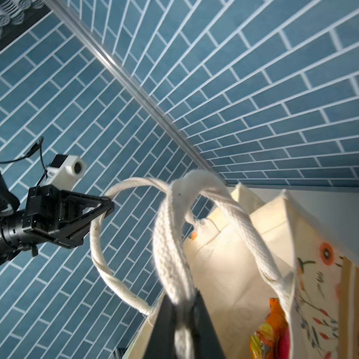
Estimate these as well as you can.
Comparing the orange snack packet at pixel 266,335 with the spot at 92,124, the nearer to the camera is the orange snack packet at pixel 266,335.
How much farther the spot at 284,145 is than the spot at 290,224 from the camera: 329 millimeters.
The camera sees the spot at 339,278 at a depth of 233 millimeters.
